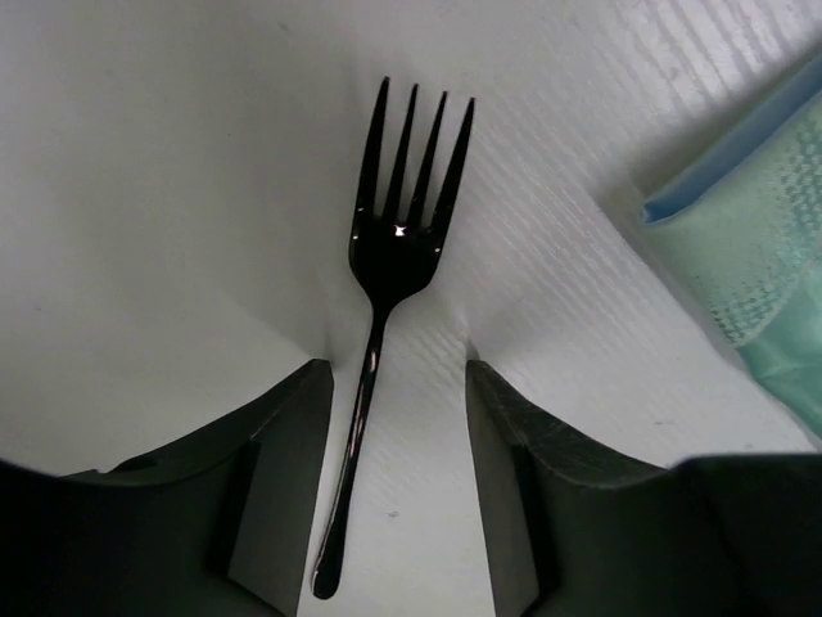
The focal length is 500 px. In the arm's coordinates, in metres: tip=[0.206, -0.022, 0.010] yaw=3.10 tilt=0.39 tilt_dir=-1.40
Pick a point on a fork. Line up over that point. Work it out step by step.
Fork: at (392, 257)
Where the gripper would land: (395, 368)
Offset right in the image ≈ 0.000 m
Offset up in the image ≈ 0.037 m
Image right, in the arm's axes = (cos(yaw), sin(yaw)) = (cos(3.10), sin(3.10)) = (-0.999, 0.042)
Image up, in the arm's axes = (-sin(yaw), cos(yaw)) = (-0.042, -0.999)
Move = offset right · image right + offset up · image up = 0.000 · (-0.999, 0.042) + 0.037 · (-0.042, -0.999) = (-0.002, -0.037) m
Target = tip + move = (0.206, -0.022) + (-0.002, -0.037) = (0.204, -0.059) m
Length of the move = √((-0.002)² + (-0.037)²) = 0.037 m
Lined up before moving (within 0.02 m)? 0.037 ≥ 0.02, so no
